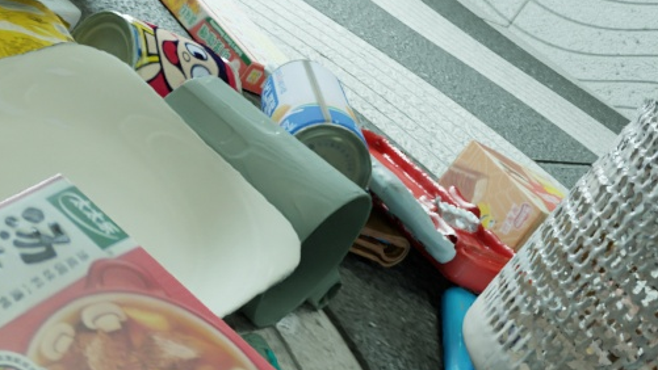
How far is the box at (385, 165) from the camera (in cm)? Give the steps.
Opposite edges: (268, 69), (496, 275)
Real size ≈ 21.1 cm
Size in the image = sqrt((496 - 268)^2 + (275 - 69)^2) = 307 px
Focal length ≈ 1210 px
Depth = focal length * real size / size in the image = 1210 * 21.1 / 307 = 83.2 cm
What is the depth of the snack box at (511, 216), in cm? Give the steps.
Opposite edges: (555, 180), (460, 286)
Real size ≈ 10.5 cm
Size in the image = sqrt((555 - 460)^2 + (286 - 180)^2) = 142 px
Depth = focal length * real size / size in the image = 1210 * 10.5 / 142 = 89.5 cm
